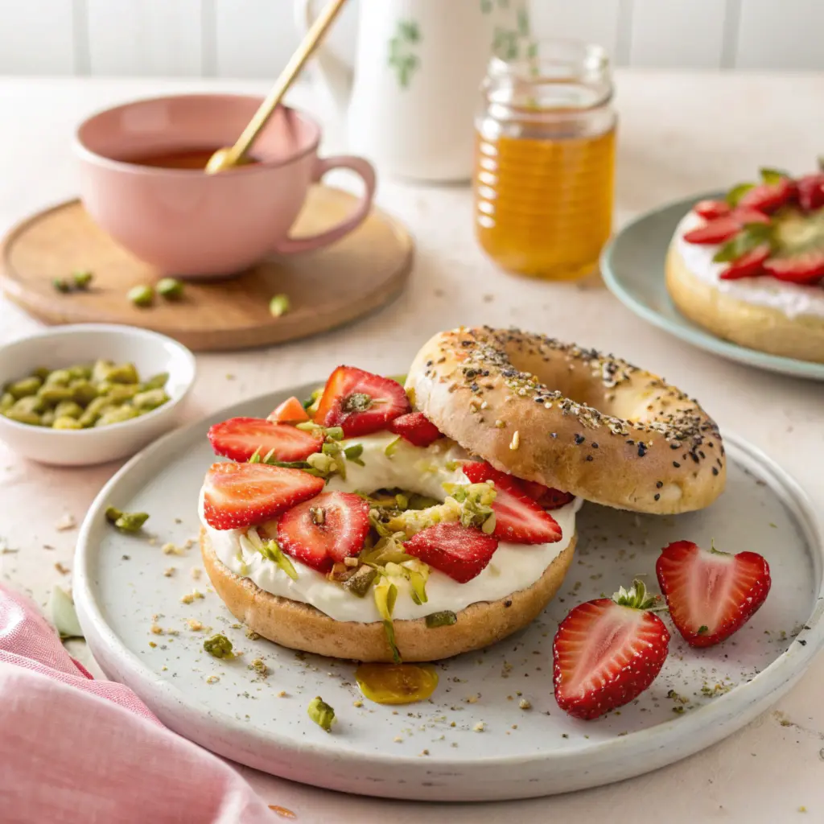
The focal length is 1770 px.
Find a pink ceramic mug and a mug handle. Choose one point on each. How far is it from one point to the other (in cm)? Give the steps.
Pink ceramic mug: at (201, 199), depth ≈ 71.9 cm
Mug handle: at (346, 221), depth ≈ 76.9 cm
Gap in the image plane ≈ 5.7 cm
Depth gap = 76.9 - 71.9 = 5.0 cm
Total distance = sqrt(gap in the image plane^2 + depth gap^2) = sqrt(5.7^2 + 5.0^2) = 7.6 cm
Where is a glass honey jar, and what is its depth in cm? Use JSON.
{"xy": [545, 159], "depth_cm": 75.3}
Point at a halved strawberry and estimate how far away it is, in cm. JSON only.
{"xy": [608, 652], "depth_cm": 51.8}
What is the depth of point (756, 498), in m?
0.61
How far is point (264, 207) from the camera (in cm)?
73.2
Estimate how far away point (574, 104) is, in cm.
77.5
